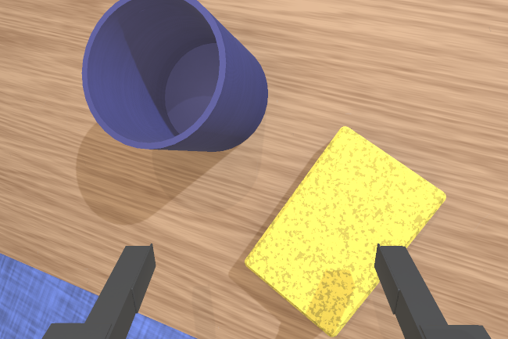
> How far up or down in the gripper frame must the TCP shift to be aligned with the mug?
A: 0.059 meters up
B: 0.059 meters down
A
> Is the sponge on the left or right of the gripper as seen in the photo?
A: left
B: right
B
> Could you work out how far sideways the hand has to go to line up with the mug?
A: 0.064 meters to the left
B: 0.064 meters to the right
A
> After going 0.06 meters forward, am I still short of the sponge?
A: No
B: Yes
A
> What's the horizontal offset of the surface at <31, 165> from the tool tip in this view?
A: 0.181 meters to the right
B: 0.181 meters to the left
B
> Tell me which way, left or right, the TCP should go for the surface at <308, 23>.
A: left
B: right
B
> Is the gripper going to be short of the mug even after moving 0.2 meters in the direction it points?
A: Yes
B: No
B
